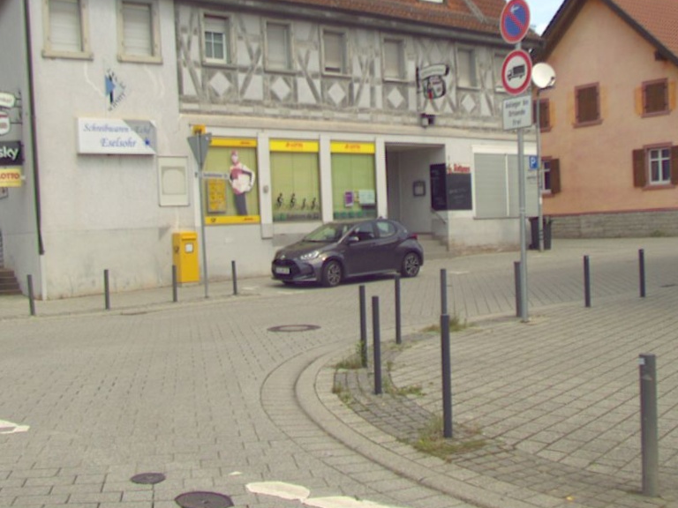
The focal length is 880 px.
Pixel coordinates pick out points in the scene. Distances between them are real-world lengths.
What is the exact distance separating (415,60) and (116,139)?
35.1 ft

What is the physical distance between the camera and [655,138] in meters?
35.3

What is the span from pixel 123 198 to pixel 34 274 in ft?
8.94

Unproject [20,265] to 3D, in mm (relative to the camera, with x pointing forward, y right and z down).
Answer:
(20878, -7708, 252)

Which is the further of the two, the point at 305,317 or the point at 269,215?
the point at 269,215

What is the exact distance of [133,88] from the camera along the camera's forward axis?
2096 centimetres

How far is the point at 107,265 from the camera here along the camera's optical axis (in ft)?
67.2

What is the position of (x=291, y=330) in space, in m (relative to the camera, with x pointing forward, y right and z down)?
(12.82, -0.70, 1.08)

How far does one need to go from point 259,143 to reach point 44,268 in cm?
669

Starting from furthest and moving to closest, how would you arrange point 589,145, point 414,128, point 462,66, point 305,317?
point 589,145 > point 462,66 > point 414,128 > point 305,317

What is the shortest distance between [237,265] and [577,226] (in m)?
19.8

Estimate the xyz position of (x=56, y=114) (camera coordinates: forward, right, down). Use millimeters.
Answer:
(19696, -6465, -3104)

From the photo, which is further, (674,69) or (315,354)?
(674,69)

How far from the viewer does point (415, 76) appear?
89.9 ft

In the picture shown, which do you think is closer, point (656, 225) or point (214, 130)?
point (214, 130)

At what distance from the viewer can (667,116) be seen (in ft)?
115

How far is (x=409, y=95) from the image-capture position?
27.1 metres

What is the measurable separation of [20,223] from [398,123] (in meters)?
11.6

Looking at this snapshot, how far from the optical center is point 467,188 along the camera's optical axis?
28.4 metres

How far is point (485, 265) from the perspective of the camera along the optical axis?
82.2ft

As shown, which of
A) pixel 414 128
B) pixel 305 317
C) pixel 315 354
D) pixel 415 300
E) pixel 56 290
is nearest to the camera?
pixel 315 354

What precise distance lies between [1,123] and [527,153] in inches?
697

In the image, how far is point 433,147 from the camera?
90.6ft
